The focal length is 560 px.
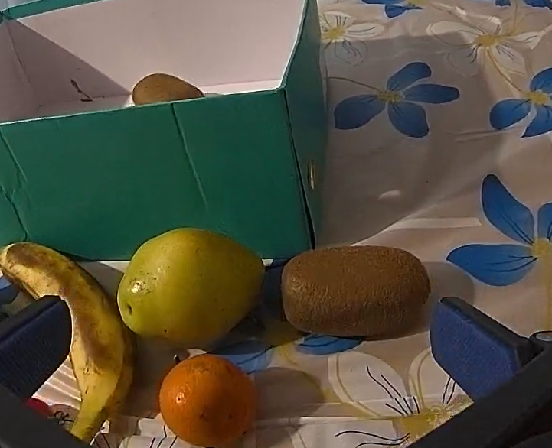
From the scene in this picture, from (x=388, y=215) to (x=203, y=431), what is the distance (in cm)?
17.2

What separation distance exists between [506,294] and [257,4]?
0.943 ft

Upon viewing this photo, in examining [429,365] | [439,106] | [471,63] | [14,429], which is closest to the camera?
[14,429]

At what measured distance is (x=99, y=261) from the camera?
13.62 inches

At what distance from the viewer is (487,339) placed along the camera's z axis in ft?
0.343

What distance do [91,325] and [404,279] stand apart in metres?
0.154

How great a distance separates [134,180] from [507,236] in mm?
208

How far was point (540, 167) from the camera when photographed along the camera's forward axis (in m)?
0.337

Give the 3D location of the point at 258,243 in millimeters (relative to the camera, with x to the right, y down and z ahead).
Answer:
(-10, 11, 314)

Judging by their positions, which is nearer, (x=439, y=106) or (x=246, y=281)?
(x=246, y=281)

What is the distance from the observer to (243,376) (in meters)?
0.242

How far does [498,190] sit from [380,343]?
0.128 metres

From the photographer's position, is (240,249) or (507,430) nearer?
(507,430)

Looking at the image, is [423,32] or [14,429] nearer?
[14,429]

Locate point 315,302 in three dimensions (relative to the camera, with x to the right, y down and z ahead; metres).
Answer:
(0.019, 0.037, 0.264)

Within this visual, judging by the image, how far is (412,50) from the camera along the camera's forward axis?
47.2cm

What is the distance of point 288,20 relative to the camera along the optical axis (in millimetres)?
429

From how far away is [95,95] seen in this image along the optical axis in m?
0.504

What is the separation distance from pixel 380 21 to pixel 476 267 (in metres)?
0.313

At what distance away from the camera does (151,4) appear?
1.423ft

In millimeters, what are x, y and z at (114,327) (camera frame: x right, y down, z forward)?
(-80, 53, 275)

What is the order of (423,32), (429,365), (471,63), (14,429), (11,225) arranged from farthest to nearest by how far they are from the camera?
(423,32)
(471,63)
(11,225)
(429,365)
(14,429)

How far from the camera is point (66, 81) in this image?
19.46 inches
